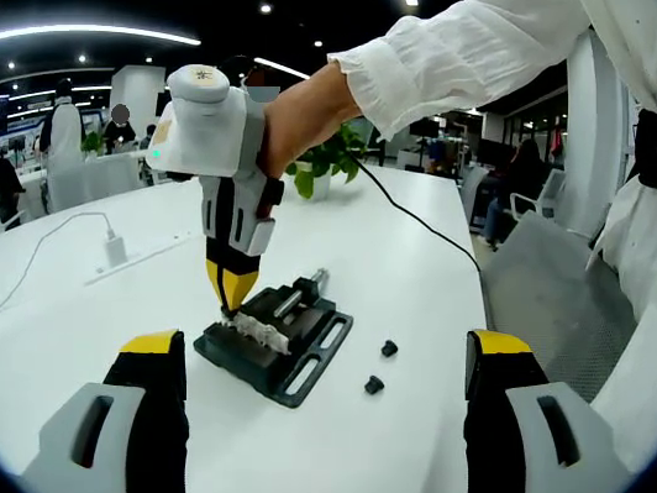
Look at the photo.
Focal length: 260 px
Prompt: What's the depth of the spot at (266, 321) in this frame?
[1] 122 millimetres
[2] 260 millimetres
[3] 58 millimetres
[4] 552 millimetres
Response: 2

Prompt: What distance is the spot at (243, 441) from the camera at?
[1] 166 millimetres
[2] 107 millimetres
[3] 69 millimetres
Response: 1

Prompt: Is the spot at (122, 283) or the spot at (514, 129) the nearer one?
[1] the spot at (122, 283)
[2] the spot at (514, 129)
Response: 1

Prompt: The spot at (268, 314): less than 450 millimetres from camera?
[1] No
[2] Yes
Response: 2

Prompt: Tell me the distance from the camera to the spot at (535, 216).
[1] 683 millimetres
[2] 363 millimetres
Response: 2

